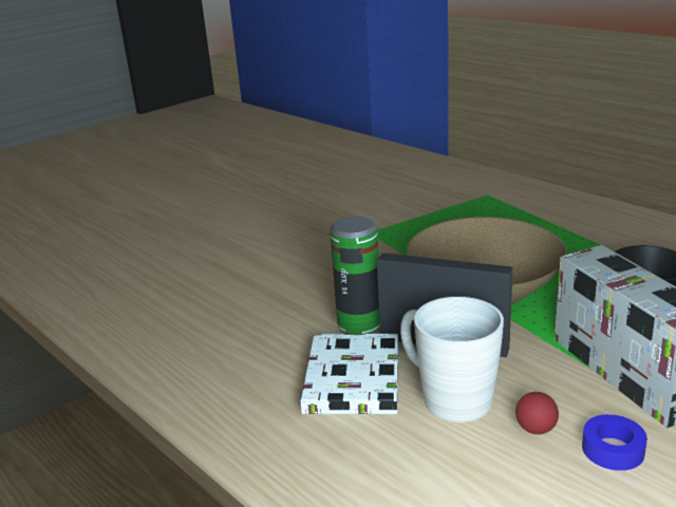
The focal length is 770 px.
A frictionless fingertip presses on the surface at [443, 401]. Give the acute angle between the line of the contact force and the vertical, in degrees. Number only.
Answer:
84
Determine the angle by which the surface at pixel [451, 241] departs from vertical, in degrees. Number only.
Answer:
39
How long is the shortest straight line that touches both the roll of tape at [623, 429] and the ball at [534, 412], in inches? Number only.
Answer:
0.9
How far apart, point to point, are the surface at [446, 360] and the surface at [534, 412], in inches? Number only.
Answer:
3.7
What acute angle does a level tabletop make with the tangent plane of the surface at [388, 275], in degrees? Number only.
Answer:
90
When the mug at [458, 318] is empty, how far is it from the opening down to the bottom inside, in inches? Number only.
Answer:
3.5
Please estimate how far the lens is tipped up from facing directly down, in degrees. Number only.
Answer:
64
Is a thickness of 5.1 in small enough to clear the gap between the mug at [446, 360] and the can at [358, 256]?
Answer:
No
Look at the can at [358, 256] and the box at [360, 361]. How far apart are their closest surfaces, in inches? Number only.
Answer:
0.7
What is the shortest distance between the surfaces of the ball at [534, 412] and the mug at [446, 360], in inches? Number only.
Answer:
1.1
